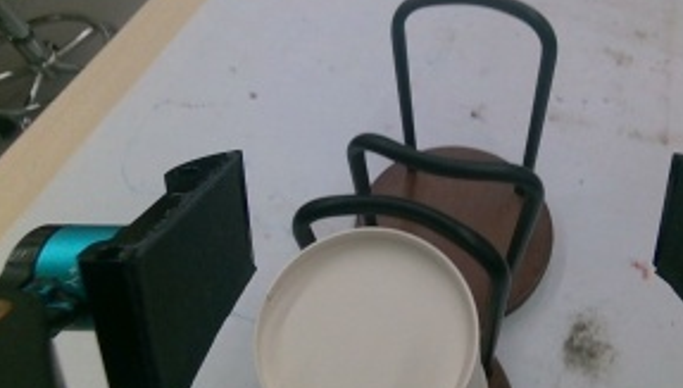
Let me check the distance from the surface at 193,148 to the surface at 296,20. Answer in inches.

5.3

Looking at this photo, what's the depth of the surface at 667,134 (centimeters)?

29.8

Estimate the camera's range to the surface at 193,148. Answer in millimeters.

349

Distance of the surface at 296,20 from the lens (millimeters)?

407

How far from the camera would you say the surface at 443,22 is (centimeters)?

38.1

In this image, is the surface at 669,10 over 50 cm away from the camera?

no

